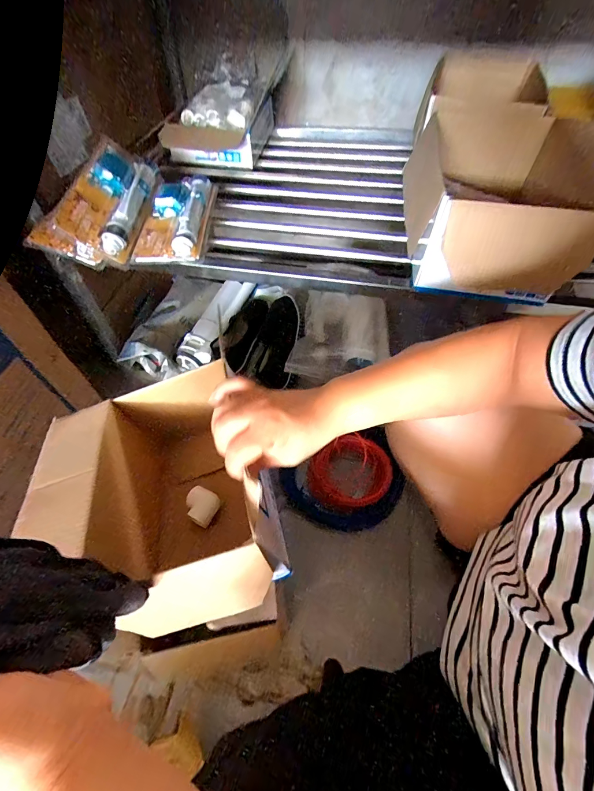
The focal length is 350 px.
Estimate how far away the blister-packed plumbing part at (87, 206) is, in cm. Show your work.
Edge pixels: (119, 145), (52, 253)
Physical span: about 22.6 cm
Apparent span = sqrt((119 - 52)^2 + (253 - 145)^2) = 127 px
Distance from the camera = focal length * physical span / apparent span = 350 * 22.6 / 127 = 62.3 cm
